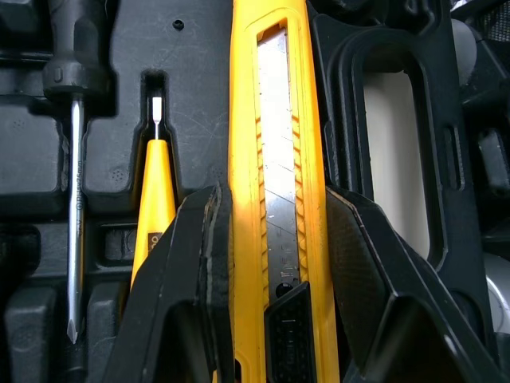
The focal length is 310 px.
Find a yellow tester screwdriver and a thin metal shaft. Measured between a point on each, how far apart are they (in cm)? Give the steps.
Yellow tester screwdriver: at (156, 215), depth ≈ 10.2 cm
Thin metal shaft: at (76, 203), depth ≈ 10.2 cm
Offset across the image ≈ 2.6 cm
Depth offset = 10.2 - 10.2 = 0.0 cm
Total distance = √(offset across the image² + depth offset²) = √(2.6² + 0.0²) = 2.6 cm
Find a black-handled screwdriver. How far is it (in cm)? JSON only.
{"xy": [76, 79], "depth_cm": 9.8}
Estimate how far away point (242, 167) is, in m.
0.097
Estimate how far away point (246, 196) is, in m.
0.096
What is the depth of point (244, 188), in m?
0.096
